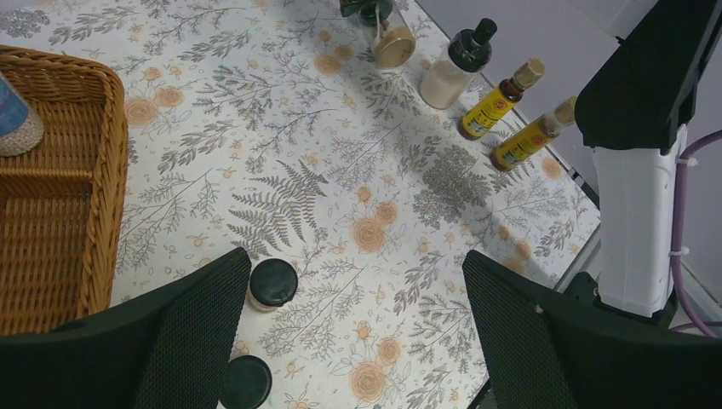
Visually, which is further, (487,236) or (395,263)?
(487,236)

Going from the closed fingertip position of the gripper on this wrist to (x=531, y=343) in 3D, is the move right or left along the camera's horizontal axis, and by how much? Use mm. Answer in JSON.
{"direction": "right", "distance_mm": 44}

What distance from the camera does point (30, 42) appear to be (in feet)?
1.367

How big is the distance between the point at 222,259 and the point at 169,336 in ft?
0.145

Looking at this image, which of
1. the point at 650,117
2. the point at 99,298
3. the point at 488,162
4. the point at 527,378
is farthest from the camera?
the point at 488,162

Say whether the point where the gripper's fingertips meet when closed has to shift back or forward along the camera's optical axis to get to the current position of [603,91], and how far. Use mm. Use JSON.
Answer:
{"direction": "forward", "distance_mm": 135}

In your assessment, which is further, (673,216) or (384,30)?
(384,30)

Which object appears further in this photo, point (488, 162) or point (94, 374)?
point (488, 162)

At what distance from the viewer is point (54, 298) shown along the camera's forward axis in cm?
33.6

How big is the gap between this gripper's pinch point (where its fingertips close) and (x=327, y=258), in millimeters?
299

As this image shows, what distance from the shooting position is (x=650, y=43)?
0.250 meters

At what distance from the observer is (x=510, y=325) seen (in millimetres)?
103

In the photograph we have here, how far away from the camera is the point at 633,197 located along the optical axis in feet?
1.070

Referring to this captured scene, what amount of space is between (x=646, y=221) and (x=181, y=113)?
0.511 meters

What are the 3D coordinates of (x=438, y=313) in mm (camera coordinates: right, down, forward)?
(97, 133, 466)

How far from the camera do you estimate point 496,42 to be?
678mm

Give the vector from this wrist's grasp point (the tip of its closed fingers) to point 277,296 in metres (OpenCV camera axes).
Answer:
(-0.070, 0.056, 0.160)

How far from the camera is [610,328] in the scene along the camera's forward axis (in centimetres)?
7.1

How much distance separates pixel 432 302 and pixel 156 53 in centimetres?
47.6

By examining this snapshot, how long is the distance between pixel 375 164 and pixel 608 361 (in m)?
0.458

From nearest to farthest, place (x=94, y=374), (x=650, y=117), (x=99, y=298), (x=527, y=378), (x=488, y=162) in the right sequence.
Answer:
1. (x=94, y=374)
2. (x=527, y=378)
3. (x=650, y=117)
4. (x=99, y=298)
5. (x=488, y=162)

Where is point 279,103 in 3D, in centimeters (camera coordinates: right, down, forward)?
(-11.3, -14.2, 49.6)

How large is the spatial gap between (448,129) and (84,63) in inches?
18.45

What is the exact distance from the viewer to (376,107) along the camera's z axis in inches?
21.54

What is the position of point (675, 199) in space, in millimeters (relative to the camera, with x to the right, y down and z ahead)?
(284, -8, 329)

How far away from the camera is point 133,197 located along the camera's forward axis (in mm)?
396

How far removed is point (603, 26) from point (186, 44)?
0.472 metres
